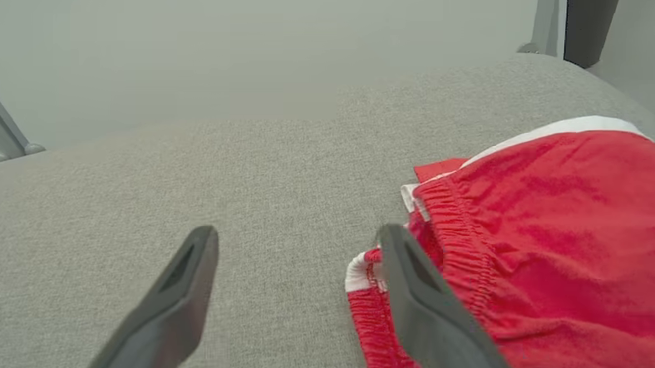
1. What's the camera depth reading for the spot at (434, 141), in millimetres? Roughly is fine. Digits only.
309
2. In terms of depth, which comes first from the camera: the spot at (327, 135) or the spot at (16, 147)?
spot at (327, 135)
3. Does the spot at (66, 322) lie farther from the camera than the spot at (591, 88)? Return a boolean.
False
